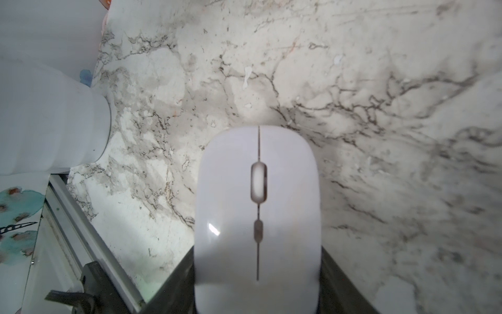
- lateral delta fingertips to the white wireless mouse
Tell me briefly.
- About 0.4 cm to the right.
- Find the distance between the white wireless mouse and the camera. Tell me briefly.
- 6.7 cm or so.
